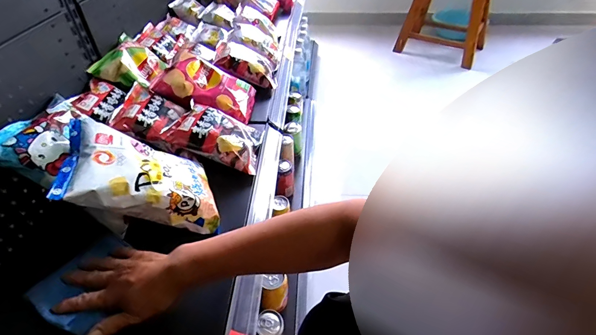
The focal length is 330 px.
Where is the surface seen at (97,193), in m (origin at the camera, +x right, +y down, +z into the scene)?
(-0.251, 0.033, 0.411)

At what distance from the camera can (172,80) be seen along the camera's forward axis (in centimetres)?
67.6

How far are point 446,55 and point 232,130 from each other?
199.3 cm

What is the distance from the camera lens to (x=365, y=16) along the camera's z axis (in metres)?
2.20

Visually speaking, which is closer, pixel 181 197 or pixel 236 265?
pixel 236 265

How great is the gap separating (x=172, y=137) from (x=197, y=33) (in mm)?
532

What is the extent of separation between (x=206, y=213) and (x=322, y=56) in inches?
72.93

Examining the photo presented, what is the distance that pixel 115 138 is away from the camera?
484 mm

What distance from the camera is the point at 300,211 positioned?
393 mm

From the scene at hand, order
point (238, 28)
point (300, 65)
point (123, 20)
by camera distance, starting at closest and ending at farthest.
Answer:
point (123, 20), point (238, 28), point (300, 65)

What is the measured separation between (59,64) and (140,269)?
0.42m

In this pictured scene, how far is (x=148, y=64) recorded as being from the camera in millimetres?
734

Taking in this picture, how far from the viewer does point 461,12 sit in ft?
7.66

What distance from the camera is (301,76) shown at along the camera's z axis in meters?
1.44

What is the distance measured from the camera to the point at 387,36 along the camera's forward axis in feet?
7.34

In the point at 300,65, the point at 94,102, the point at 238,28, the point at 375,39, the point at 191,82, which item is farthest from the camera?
the point at 375,39

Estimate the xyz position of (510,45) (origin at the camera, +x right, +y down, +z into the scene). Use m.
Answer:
(1.284, -0.738, 1.988)

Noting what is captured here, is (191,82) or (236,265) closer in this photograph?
(236,265)

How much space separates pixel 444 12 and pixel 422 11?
10.02 inches

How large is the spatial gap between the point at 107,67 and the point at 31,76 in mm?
165

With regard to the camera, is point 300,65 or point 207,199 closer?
point 207,199

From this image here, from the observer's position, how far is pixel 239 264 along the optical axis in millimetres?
405

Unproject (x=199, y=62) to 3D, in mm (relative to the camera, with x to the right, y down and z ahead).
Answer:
(-221, -235, 740)
